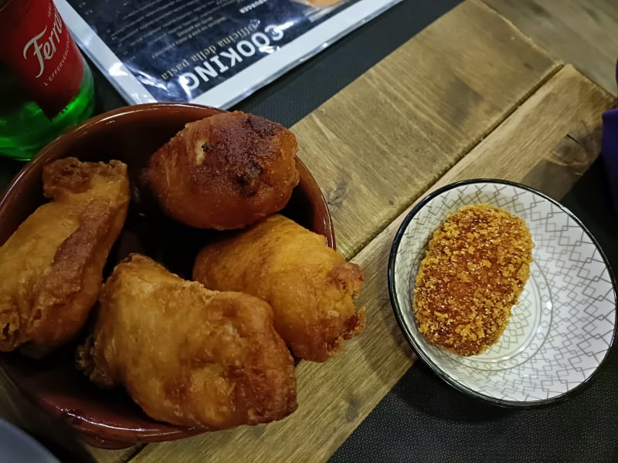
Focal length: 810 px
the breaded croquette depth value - 0.441 meters
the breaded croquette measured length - 0.081 meters
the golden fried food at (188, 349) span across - 0.055 meters
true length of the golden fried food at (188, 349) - 0.084 meters
